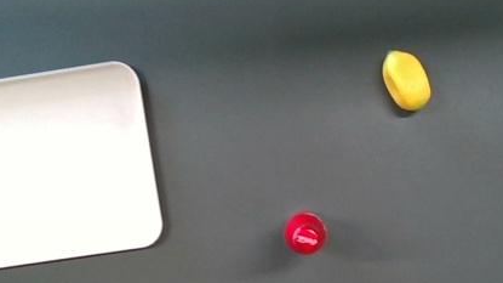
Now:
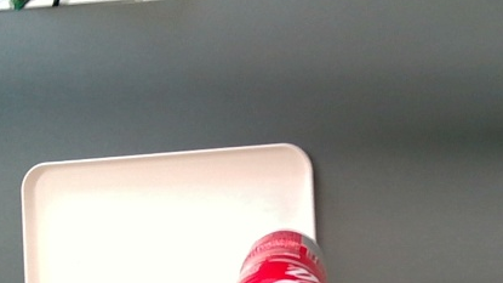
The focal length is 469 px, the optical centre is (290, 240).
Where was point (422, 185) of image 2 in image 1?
[231, 87]
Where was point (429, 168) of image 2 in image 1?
[235, 72]
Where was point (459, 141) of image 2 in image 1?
[257, 49]
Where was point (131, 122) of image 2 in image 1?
out of view
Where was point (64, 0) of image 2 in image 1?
out of view
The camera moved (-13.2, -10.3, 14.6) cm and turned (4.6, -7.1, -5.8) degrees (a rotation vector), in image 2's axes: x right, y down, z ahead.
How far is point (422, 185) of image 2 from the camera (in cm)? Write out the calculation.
Same point in image 1: (231, 87)
Lens distortion: small
Corrected for the turn = (231, 87) rotated by (-4.6, 7.1, 5.8) degrees = (303, 126)
Parallax in x = 303 − 422 = -119 px
Pixels from centre = 303 − 290 = 13 px
Depth = (focal length × move right − pixels from centre × move ahead) ÷ parallax = (469 × (-13.2) − 13 × 14.6) ÷ (-119) = (-6190.8 − 189.8) ÷ (-119) = -6380.6 ÷ (-119) = 53.6 cm
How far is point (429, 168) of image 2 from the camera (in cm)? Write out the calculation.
Same point in image 1: (235, 72)
Lens distortion: small
Corrected for the turn = (235, 72) rotated by (-4.6, 7.1, 5.8) degrees = (309, 112)
Parallax in x = 309 − 429 = -120 px
Pixels from centre = 309 − 290 = 19 px
Depth = (focal length × move right − pixels from centre × move ahead) ÷ parallax = (469 × (-13.2) − 19 × 14.6) ÷ (-120) = (-6190.8 − 277.4) ÷ (-120) = -6468.2 ÷ (-120) = 53.9 cm
